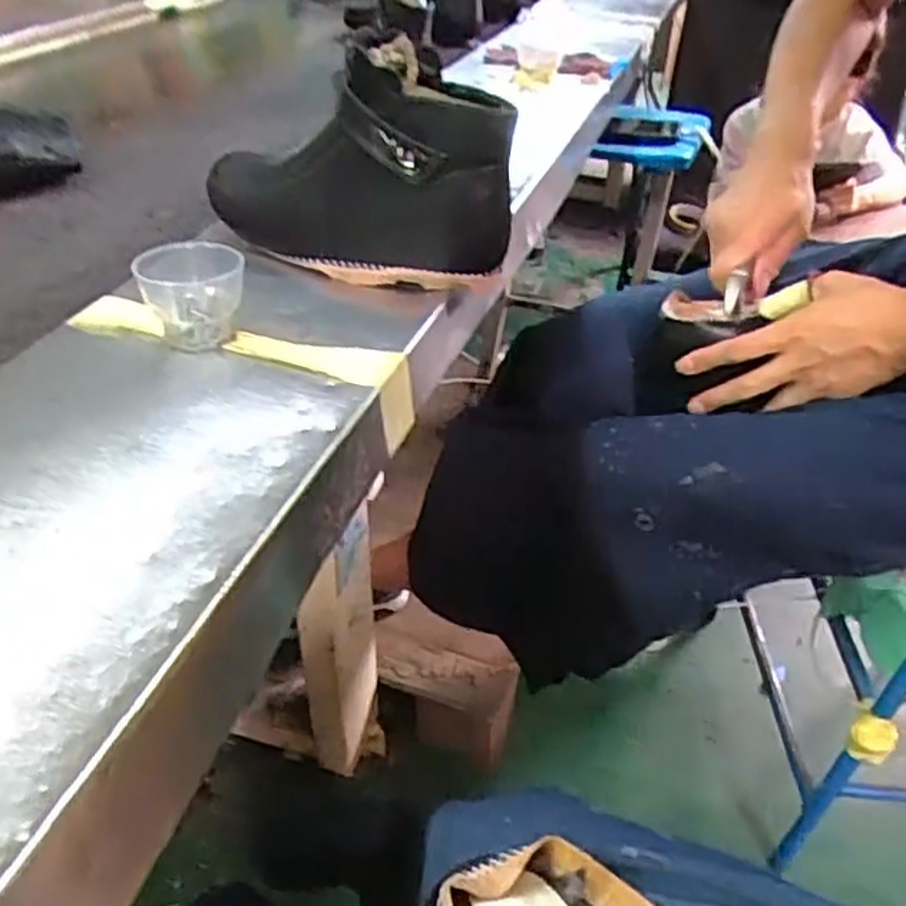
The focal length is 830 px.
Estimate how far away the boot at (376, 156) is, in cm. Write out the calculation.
Opposite edges: (205, 182), (509, 180)
Real size ≈ 22.6 cm
Size in the image = √((509 - 205)² + (182 - 180)²) = 304 px
Distance from the camera = focal length · real size / size in the image = 830 · 22.6 / 304 = 61.7 cm
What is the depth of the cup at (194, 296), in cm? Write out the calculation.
Opposite edges: (131, 269), (244, 269)
Real size ≈ 7.3 cm
Size in the image = 244 - 131 = 113 px
Distance from the camera = focal length · real size / size in the image = 830 · 7.3 / 113 = 53.6 cm
